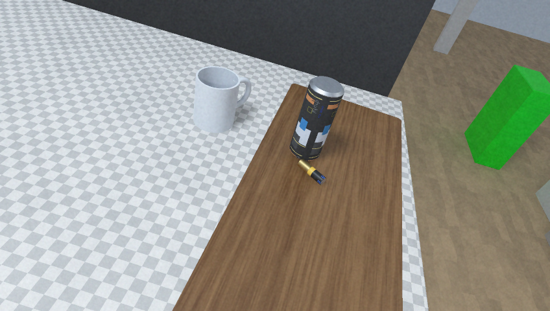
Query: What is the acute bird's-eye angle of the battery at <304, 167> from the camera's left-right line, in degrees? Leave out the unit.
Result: 46
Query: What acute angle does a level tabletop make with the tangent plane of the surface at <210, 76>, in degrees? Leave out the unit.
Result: 90
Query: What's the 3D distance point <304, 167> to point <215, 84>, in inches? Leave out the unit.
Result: 8.3
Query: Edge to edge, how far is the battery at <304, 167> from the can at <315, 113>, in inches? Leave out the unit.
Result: 0.2
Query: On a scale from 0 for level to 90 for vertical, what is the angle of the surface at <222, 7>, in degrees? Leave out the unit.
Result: 90
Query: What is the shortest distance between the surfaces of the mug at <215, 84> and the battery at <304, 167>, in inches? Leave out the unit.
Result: 5.3
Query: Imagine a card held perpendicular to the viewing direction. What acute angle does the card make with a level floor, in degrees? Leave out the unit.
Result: 49
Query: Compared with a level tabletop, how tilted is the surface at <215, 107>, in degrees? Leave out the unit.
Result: 90
